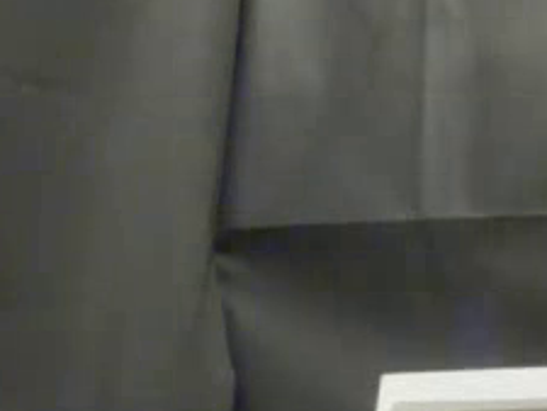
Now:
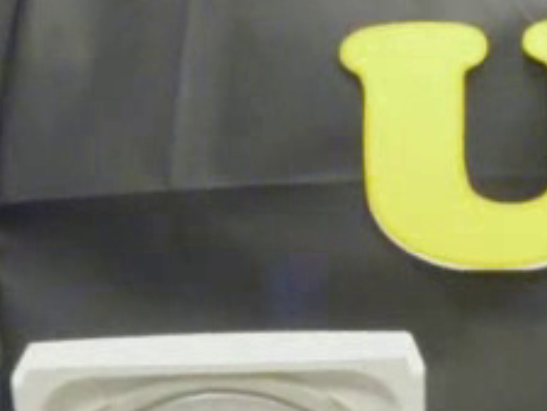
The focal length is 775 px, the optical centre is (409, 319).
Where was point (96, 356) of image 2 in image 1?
[466, 389]
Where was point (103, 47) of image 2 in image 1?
[340, 72]
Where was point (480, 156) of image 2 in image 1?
out of view
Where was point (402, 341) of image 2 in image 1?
out of view
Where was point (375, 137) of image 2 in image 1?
out of view
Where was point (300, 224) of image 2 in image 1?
out of view
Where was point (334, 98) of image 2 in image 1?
out of view
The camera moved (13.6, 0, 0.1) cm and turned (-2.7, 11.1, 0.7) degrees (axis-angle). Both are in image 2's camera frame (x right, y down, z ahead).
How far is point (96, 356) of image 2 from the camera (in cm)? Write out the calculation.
Same point in image 1: (466, 389)
Lens distortion: too large to triangulate
Estimated depth ~ 44.0 cm
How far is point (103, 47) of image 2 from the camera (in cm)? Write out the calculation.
Same point in image 1: (340, 72)
Lens distortion: too large to triangulate
Estimated depth ~ 98.3 cm
